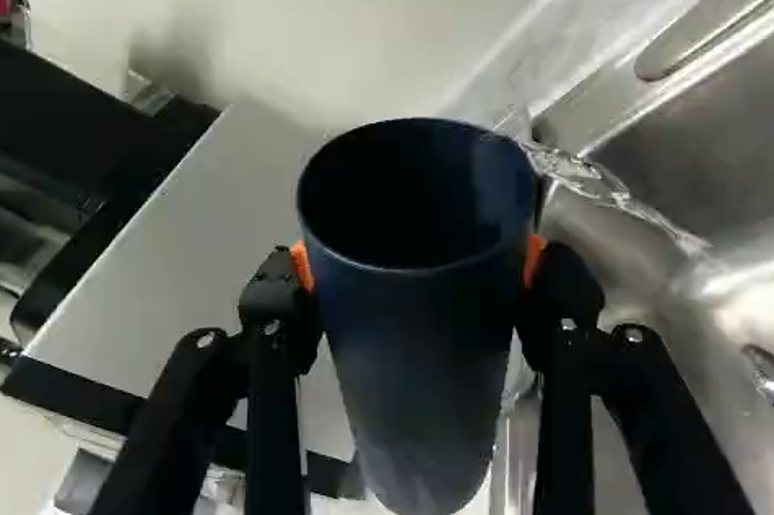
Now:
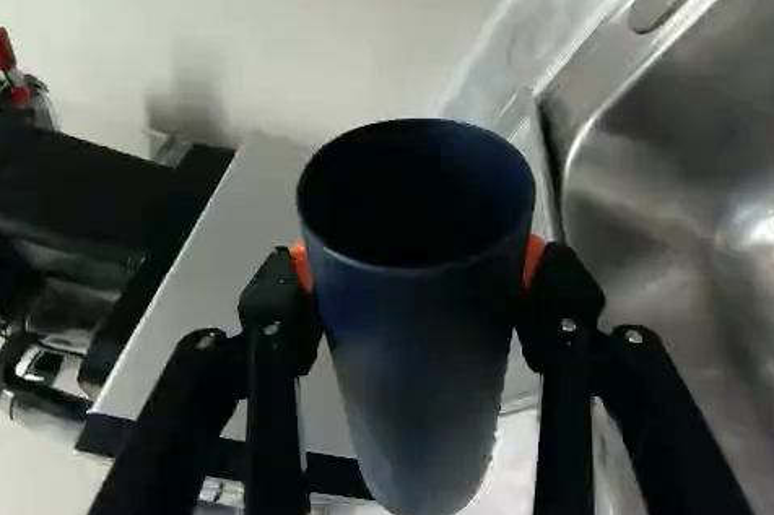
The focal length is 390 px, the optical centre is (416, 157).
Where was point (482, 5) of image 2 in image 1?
[497, 20]
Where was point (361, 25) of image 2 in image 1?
[375, 13]
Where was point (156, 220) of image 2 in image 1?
[123, 167]
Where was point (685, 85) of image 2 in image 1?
[675, 138]
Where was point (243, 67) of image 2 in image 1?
[243, 28]
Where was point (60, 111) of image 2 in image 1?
[39, 32]
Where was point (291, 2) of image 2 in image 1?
out of view
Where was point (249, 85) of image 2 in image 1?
[246, 48]
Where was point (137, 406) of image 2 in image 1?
[71, 358]
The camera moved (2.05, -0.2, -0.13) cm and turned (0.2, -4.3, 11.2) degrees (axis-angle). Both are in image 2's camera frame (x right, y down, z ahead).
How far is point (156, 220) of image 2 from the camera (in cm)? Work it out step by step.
In image 1: (123, 167)
Lens distortion: small
Corrected for the turn = (123, 167) rotated by (-0.2, 4.3, -11.2) degrees = (173, 219)
Disparity in x = 173 - 156 = 17 px
Pixels from centre = 173 - 416 = -243 px
Depth = (focal length · move right - pixels from centre · move ahead) / disparity = (390 · 2.05 - (-243) · (-0.13)) / 17 = (799.5 - 31.59) / 17 = 767.91 / 17 = 45.2 cm
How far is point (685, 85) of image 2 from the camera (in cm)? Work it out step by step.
In image 1: (675, 138)
Lens distortion: small
Corrected for the turn = (675, 138) rotated by (-0.2, 4.3, -11.2) degrees = (710, 83)
Disparity in x = 710 - 685 = 25 px
Pixels from centre = 710 - 416 = 294 px
Depth = (focal length · move right - pixels from centre · move ahead) / disparity = (390 · 2.05 - 294 · (-0.13)) / 25 = (799.5 - (-38.22)) / 25 = 837.72 / 25 = 33.5 cm
